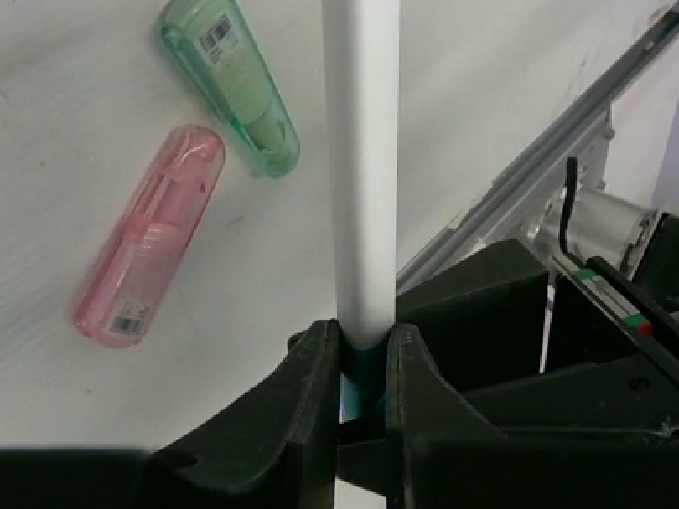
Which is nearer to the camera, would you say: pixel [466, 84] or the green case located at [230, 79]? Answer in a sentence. Pretty sure it's the green case located at [230, 79].
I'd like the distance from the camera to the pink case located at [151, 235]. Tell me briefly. 23.7 centimetres.
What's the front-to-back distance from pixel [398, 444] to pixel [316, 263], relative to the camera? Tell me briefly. Roughly 25.9 centimetres.
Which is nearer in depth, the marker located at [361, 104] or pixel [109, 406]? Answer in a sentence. The marker located at [361, 104] is the nearer one.
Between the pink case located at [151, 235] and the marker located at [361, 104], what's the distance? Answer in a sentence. My estimate is 14.6 centimetres.
